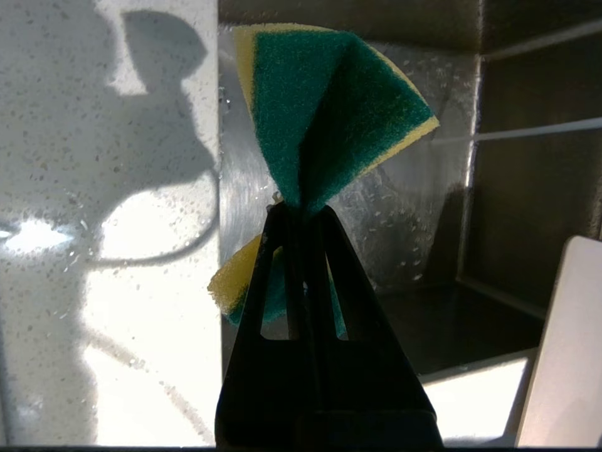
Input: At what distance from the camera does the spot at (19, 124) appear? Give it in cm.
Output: 23.2 centimetres
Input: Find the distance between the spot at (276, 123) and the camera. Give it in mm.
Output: 115 millimetres
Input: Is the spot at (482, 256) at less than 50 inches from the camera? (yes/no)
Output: yes
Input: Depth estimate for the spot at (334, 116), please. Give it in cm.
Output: 11.6 centimetres
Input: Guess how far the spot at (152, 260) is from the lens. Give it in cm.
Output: 28.0 centimetres
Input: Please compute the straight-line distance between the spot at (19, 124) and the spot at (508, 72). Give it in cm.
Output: 60.6 centimetres
